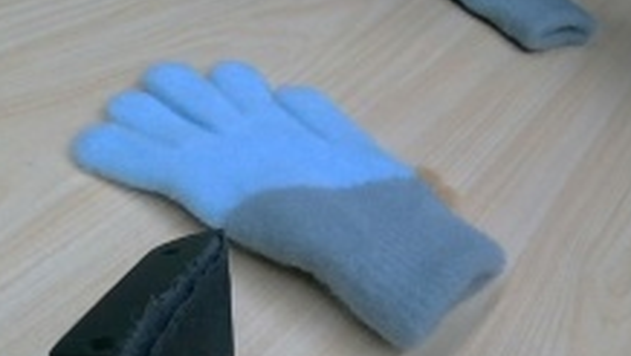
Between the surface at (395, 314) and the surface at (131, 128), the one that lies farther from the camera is the surface at (131, 128).
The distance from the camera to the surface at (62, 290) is 170 millimeters.
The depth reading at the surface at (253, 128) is 217 millimeters.
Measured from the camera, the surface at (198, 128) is 213 millimeters away.
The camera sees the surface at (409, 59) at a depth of 288 millimeters.
